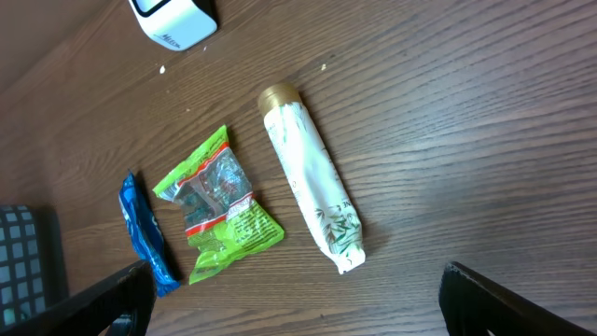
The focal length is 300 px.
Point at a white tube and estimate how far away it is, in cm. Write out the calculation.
Pixel: (326, 206)
Opposite edges: (270, 88), (354, 267)
Size in the image = √((354 - 270)² + (267 - 88)²) = 198 px
True size ≈ 20.0 cm
Depth = focal length × true size / size in the image = 300 × 20.0 / 198 = 30.3 cm
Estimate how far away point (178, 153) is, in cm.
45.5
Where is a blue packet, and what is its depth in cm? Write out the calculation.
Pixel: (144, 232)
Opposite edges: (123, 181), (168, 292)
Size in the image = √((168 - 123)² + (292 - 181)²) = 120 px
True size ≈ 18.5 cm
Depth = focal length × true size / size in the image = 300 × 18.5 / 120 = 46.2 cm
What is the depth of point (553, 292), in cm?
25.0
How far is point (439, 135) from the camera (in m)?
0.288
